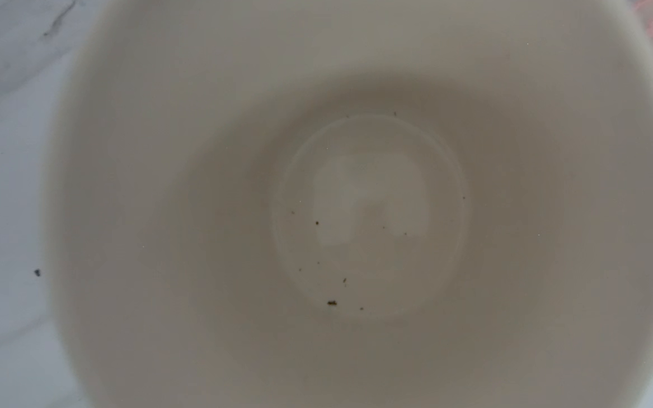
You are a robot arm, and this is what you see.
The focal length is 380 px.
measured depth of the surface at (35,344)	15.7 centimeters
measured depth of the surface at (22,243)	16.1 centimeters
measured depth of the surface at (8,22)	16.9 centimeters
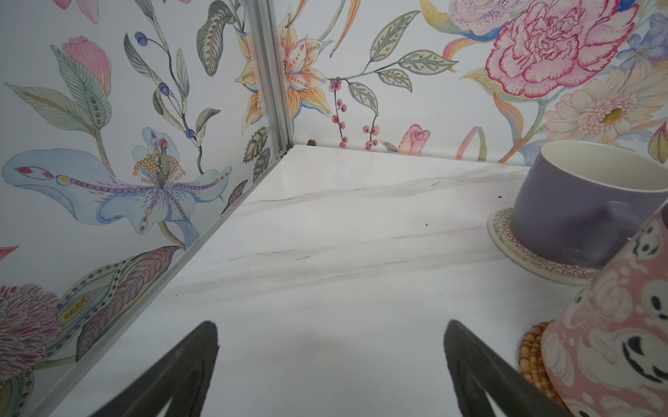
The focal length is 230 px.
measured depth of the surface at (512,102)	38.4 centimeters
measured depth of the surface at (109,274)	25.5 centimeters
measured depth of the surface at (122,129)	24.9 centimeters
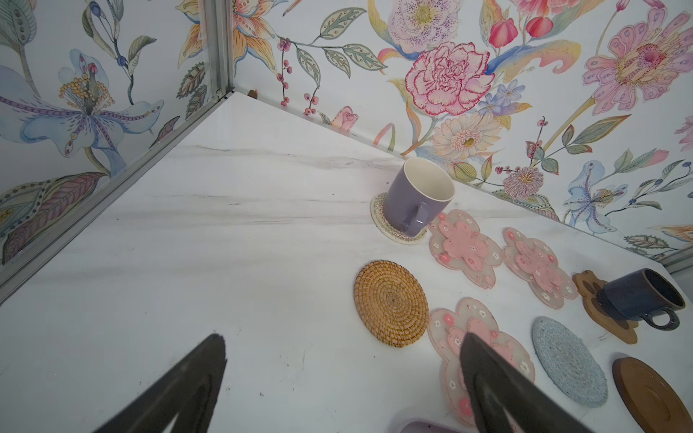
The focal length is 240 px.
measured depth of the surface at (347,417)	24.0 centimeters
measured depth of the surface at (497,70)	45.5 centimeters
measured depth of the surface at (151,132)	41.3 centimeters
